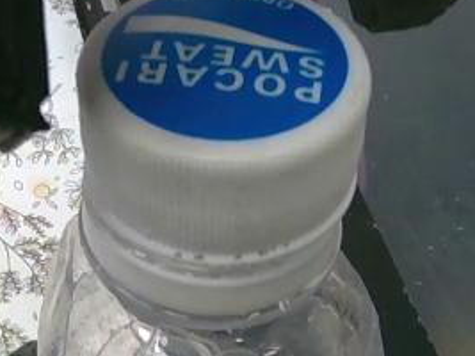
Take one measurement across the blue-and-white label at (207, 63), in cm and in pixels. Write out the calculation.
True size ≈ 2.4 cm
Endpoints: (102, 63), (347, 63)
Size in pixels = 347 - 102 = 245 px
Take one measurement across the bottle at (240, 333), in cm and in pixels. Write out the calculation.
True size ≈ 5.6 cm
Endpoints: (40, 311), (382, 349)
Size in pixels = √((382 - 40)² + (349 - 311)²) = 344 px
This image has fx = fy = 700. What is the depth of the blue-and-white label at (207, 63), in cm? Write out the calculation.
Distance from the camera = focal length × true size / size in pixels = 700 × 2.4 / 245 = 6.9 cm
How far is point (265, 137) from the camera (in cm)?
6.3
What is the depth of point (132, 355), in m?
0.09
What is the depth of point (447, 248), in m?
0.41
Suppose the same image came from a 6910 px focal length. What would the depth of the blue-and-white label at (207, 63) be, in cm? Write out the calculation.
Distance from the camera = focal length × true size / size in pixels = 6910 × 2.4 / 245 = 67.7 cm
